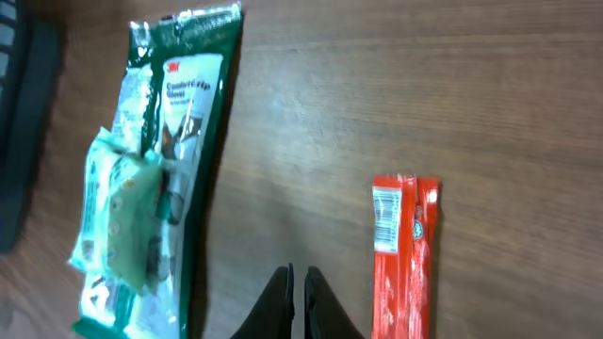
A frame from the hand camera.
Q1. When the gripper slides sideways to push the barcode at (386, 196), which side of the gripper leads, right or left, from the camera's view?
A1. right

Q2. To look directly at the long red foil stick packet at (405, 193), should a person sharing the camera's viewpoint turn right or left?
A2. right

